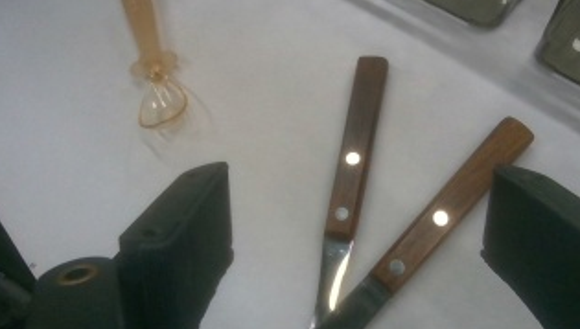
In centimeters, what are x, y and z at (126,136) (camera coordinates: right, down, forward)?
(-8.8, -1.5, 22.4)

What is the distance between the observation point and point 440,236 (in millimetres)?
162

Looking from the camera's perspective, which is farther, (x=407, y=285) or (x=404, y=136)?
(x=404, y=136)

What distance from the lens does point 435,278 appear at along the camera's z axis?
16.2cm

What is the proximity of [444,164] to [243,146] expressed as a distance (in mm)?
99

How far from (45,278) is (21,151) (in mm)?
202

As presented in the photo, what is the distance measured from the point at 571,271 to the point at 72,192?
0.22 m

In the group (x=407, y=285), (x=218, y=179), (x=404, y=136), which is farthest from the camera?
(x=404, y=136)

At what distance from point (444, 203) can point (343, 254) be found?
4.9 cm

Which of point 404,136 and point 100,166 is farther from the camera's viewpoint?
point 100,166

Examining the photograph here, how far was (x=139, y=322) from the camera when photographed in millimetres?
70

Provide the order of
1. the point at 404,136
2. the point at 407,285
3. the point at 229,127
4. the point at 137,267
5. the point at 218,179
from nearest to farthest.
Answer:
the point at 137,267 < the point at 218,179 < the point at 407,285 < the point at 404,136 < the point at 229,127

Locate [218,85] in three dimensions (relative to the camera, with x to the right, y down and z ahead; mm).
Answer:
(-40, -45, 229)

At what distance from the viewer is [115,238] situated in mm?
199

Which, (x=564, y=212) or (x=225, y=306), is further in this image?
(x=225, y=306)

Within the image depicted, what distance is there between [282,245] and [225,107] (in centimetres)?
8.4

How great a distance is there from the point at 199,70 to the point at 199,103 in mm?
23

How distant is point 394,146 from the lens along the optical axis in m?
0.19

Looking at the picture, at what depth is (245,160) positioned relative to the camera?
20.4cm

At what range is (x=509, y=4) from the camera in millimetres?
198

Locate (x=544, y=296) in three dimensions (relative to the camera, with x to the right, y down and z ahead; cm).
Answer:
(5.1, 2.7, 7.6)

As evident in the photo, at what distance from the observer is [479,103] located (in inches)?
7.59

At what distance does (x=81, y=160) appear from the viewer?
0.732 ft
